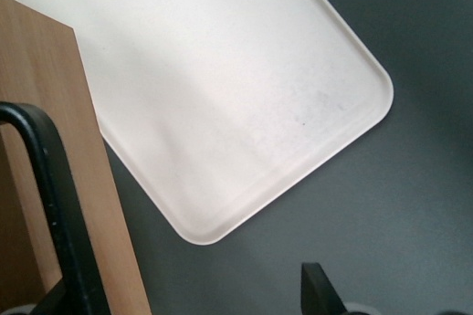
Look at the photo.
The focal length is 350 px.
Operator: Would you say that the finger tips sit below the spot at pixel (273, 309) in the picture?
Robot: No.
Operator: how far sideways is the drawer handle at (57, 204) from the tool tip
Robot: Left by 4.2 centimeters.
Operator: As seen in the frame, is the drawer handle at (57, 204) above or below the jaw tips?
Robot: Above.
